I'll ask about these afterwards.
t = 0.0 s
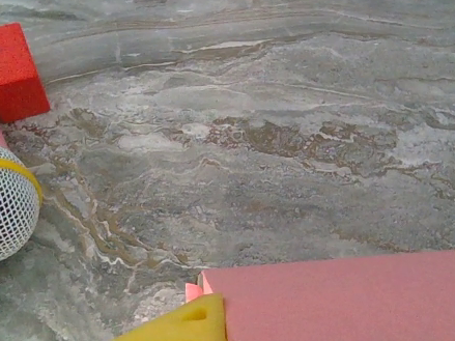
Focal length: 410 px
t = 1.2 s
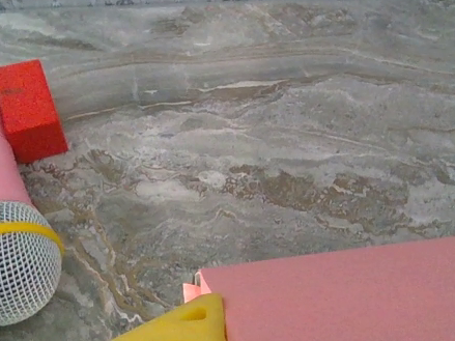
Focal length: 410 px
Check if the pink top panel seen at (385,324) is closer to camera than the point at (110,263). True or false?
true
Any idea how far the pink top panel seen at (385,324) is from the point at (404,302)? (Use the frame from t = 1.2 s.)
0.009 metres
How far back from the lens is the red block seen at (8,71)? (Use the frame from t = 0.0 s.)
0.237 metres
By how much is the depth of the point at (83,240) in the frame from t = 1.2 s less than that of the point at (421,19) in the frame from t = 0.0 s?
0.127 metres
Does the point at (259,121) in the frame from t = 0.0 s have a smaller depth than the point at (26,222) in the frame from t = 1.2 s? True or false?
false
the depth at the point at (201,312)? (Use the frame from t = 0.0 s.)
0.082 metres
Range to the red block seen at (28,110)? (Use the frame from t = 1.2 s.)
0.239 metres
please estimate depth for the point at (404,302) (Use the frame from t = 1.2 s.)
0.079 metres
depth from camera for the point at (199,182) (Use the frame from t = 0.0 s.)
0.233 metres
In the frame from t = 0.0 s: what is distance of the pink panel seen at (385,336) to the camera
0.068 metres
